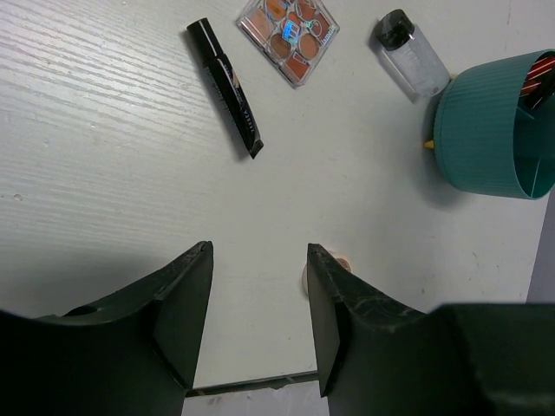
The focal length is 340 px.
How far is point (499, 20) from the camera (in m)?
0.446
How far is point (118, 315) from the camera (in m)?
0.070
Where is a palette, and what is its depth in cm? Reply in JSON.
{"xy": [293, 32], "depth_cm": 27.0}
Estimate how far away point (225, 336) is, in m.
0.280
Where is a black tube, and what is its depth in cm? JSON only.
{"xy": [218, 68], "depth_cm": 23.0}
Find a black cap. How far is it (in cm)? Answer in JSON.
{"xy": [394, 32], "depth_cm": 30.4}
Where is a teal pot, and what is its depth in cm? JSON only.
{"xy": [494, 146], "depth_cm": 32.5}
